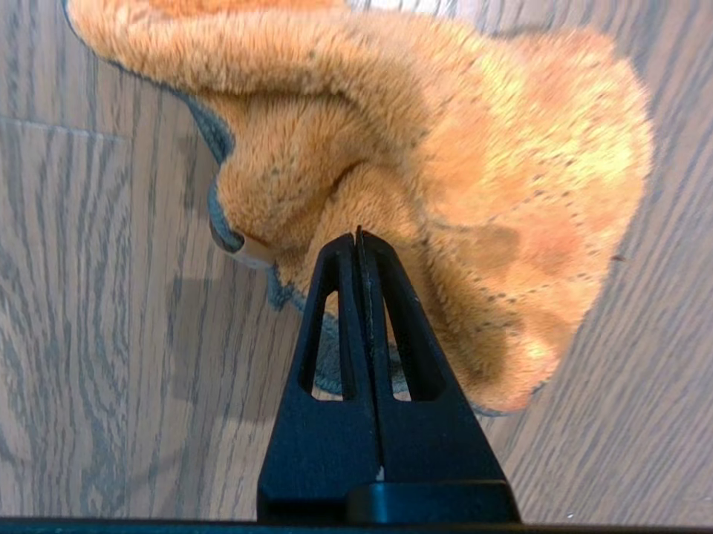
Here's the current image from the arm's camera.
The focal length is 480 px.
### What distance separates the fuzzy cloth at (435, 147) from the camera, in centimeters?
10.7 centimeters.

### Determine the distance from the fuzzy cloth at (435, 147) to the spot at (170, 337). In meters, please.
0.129 meters.

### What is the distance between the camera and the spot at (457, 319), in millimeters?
132 millimeters.

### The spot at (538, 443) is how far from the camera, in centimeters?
21.9 centimeters.

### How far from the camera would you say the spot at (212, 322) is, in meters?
0.179 meters.

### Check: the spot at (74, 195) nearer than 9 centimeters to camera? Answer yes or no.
No.

